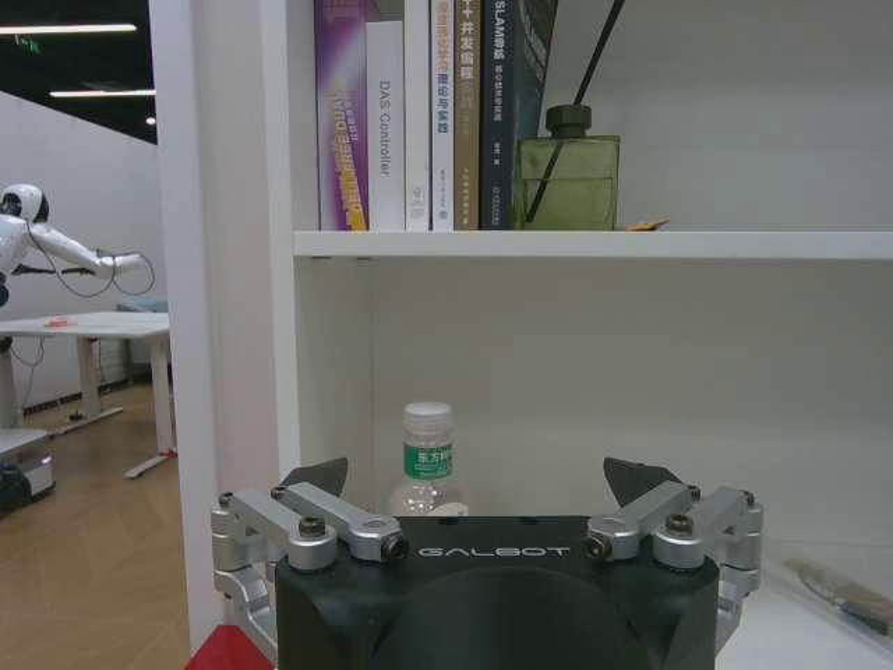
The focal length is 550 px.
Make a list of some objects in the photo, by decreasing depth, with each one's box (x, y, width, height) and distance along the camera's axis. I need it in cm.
- white table: [0, 311, 176, 168]; 298.0 cm
- white table: [716, 539, 177, 131]; 50.3 cm
- green glass diffuser bottle: [515, 105, 105, 125]; 49.4 cm
- clear plastic bottle: [389, 402, 78, 114]; 45.6 cm
- book: [367, 21, 39, 209]; 44.8 cm
- book: [315, 0, 55, 230]; 44.3 cm
- book: [480, 0, 77, 229]; 43.5 cm
- book: [403, 0, 28, 232]; 43.0 cm
- book: [453, 0, 28, 230]; 42.8 cm
- book: [431, 0, 24, 232]; 42.8 cm

